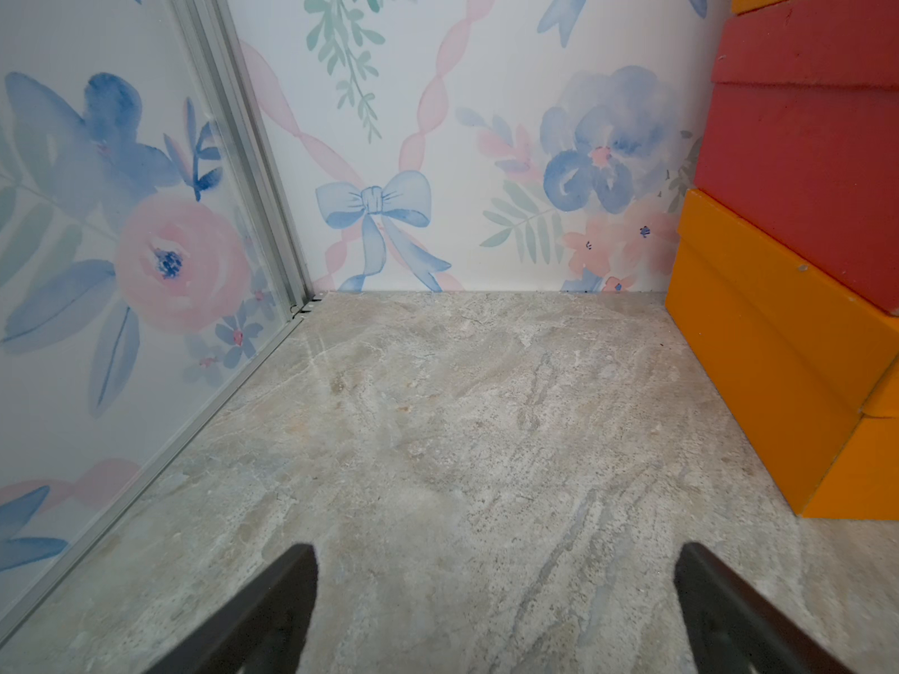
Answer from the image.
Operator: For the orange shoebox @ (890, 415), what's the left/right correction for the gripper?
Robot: Right by 7.1 inches.
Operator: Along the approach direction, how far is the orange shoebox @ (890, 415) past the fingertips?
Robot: About 3.1 inches.
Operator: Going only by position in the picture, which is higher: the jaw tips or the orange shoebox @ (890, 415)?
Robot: The orange shoebox @ (890, 415).
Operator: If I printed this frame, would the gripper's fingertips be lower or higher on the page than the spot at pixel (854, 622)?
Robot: Higher.
